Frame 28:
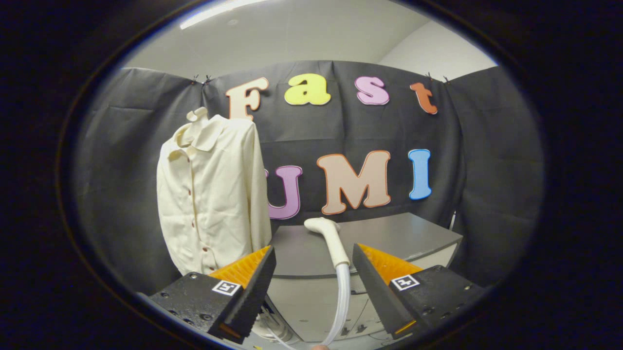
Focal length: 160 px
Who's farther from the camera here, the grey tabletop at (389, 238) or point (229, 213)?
grey tabletop at (389, 238)
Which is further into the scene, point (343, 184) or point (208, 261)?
point (343, 184)
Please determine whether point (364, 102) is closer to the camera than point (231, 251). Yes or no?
no
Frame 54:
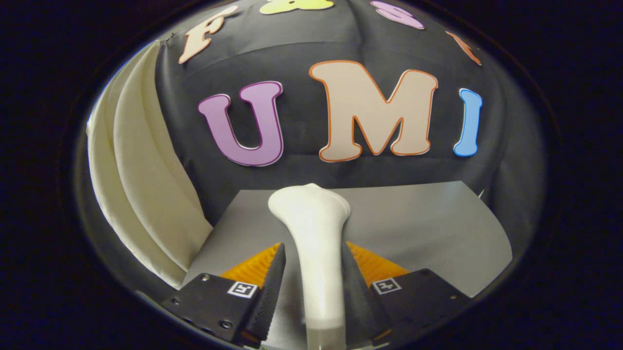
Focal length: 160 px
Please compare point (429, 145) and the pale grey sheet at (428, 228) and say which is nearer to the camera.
pale grey sheet at (428, 228)
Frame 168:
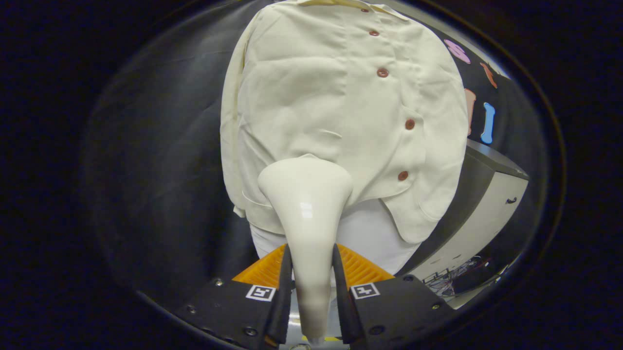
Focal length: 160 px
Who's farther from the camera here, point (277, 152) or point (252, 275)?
point (277, 152)
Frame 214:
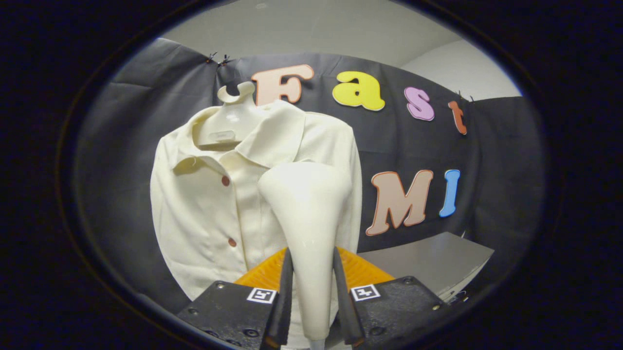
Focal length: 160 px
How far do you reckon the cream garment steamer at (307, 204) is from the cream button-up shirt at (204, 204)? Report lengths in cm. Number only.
16.1
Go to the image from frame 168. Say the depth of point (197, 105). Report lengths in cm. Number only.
25.0
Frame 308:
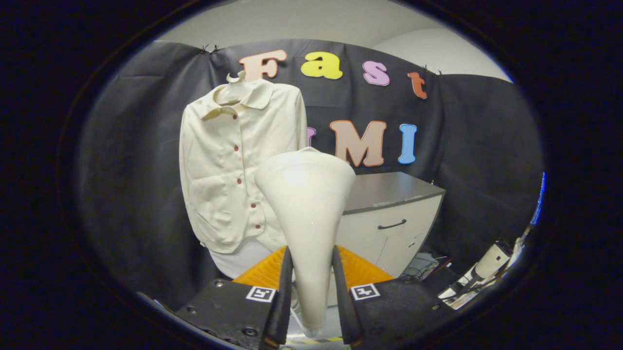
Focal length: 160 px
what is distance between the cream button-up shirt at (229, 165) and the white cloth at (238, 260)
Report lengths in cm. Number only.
38.8
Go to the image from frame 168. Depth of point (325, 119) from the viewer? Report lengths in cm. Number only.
15.9
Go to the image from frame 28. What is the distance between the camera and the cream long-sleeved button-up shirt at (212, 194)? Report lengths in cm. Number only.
32.4
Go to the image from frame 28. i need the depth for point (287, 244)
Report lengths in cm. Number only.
39.4
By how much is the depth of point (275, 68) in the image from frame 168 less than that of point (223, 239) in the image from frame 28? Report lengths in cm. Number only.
18.8
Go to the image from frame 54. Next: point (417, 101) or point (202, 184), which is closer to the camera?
point (417, 101)
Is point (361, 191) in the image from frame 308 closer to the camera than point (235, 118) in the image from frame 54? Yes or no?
no
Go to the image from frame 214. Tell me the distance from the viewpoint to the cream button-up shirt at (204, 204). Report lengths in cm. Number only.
18.4
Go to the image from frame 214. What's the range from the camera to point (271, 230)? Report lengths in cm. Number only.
19.4
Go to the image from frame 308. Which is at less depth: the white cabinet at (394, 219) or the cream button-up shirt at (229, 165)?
cream button-up shirt
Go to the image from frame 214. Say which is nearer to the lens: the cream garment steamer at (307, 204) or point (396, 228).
cream garment steamer at (307, 204)
